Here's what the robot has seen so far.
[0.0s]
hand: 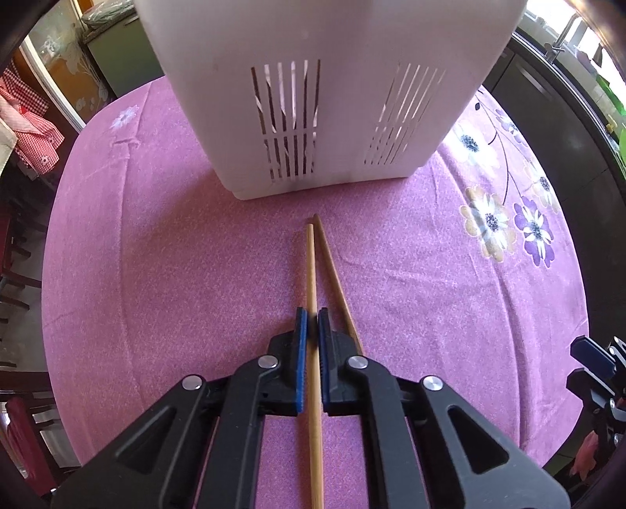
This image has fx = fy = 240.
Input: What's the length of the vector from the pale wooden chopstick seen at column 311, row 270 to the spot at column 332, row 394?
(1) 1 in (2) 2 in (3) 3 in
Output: (3)
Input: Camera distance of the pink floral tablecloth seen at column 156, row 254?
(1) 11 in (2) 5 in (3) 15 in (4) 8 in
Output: (2)
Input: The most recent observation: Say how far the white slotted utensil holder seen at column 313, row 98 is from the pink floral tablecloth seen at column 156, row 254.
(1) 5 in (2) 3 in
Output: (1)
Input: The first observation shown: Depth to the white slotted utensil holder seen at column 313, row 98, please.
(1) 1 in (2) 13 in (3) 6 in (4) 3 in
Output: (4)
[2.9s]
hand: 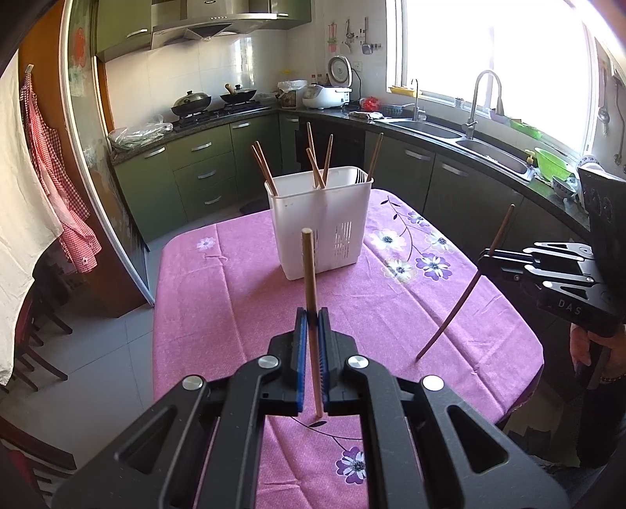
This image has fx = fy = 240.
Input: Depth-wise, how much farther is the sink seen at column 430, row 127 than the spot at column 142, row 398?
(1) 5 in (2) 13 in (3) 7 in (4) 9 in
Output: (2)
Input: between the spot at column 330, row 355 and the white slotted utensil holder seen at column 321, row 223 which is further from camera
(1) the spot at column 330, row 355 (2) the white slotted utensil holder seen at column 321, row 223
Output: (2)
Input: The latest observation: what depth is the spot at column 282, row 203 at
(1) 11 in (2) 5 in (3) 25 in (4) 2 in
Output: (1)
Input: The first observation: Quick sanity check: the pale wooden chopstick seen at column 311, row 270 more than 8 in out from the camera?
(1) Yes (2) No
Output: (2)
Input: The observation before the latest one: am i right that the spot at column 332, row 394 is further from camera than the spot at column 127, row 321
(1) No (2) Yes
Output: (1)
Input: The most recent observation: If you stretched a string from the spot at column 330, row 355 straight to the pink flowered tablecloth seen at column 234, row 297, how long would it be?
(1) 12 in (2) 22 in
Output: (1)
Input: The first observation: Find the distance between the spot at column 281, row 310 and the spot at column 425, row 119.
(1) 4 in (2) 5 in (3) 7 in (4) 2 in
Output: (2)
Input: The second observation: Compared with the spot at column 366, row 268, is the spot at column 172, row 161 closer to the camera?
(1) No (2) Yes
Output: (1)
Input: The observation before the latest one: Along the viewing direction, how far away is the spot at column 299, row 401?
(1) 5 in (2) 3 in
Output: (2)
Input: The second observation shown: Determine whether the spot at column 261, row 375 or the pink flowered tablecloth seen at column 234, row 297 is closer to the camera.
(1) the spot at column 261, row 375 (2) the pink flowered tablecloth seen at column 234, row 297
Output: (1)
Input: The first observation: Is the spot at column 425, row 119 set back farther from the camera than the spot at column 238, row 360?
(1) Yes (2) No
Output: (2)
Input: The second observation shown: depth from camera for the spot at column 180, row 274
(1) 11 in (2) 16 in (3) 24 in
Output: (2)
